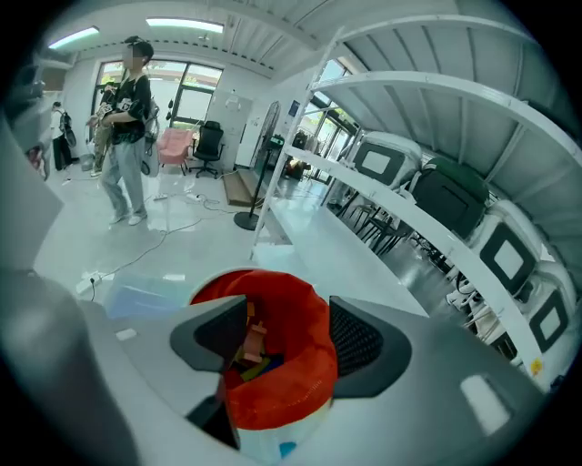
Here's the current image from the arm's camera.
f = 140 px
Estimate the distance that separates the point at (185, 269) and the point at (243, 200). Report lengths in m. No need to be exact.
1.4 meters
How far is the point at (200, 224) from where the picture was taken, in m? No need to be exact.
1.4 meters
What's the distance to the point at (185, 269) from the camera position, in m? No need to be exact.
0.9 meters
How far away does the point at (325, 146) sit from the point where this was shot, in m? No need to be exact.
4.4 meters
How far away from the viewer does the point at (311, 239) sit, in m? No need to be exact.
0.7 meters
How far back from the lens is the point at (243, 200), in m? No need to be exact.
2.0 meters
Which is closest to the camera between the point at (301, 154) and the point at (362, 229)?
the point at (301, 154)
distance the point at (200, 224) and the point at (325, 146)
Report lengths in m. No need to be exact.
4.8 meters
